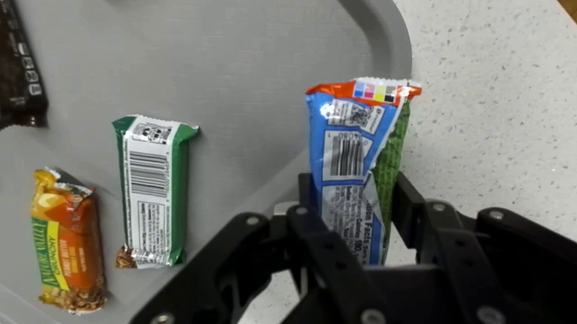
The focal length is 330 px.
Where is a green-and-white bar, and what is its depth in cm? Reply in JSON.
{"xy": [153, 189], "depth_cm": 22.7}
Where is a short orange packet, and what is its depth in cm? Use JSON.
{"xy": [68, 243], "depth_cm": 24.5}
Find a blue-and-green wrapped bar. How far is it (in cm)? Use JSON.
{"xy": [347, 149], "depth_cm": 14.0}
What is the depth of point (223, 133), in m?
0.232
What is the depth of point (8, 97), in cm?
20.7
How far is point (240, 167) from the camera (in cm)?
24.1
